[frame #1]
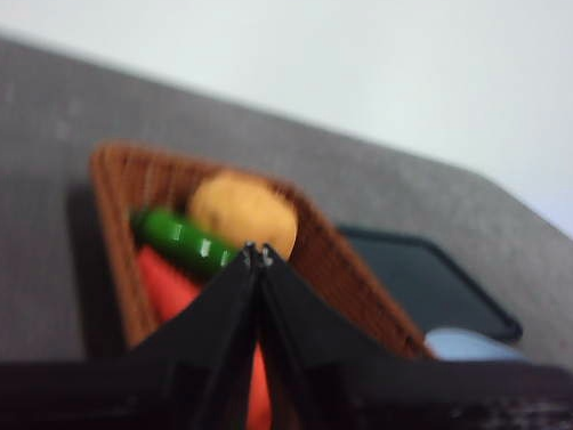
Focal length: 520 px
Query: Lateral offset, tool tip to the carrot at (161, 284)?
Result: left by 5.9 cm
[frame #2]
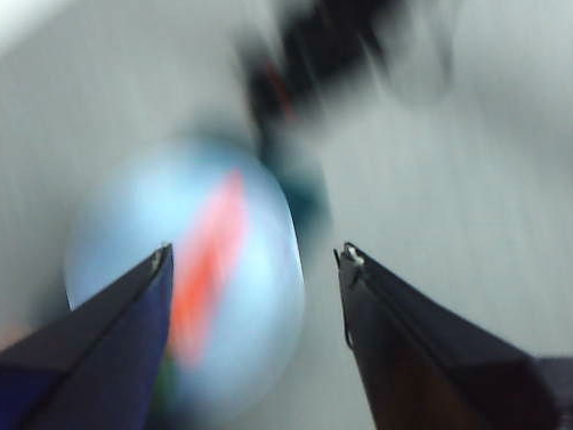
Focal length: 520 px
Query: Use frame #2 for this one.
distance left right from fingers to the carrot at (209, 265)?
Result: left by 4.4 cm
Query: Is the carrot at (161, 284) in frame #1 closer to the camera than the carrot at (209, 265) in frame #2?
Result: yes
